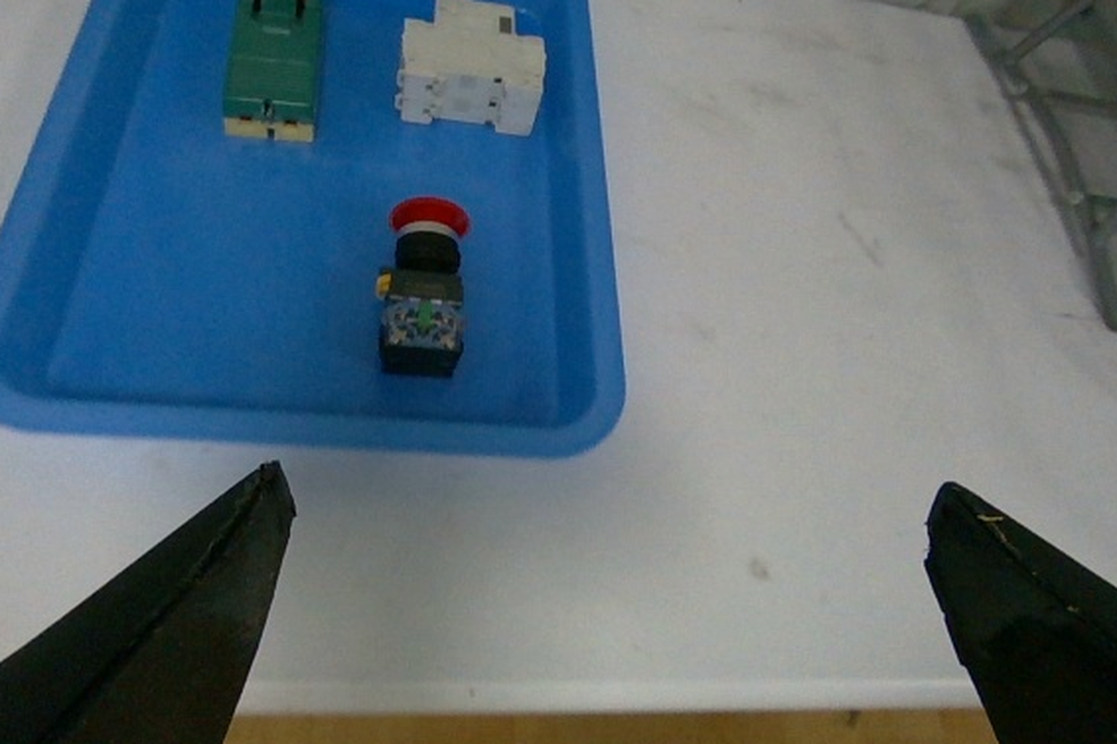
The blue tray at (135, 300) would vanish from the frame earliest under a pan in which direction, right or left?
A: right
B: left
A
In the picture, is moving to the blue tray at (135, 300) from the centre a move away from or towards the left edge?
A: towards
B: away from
A
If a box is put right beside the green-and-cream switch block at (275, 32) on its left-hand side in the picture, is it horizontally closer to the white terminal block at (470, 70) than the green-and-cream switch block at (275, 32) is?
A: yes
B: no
B
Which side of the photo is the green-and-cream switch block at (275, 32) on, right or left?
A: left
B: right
A
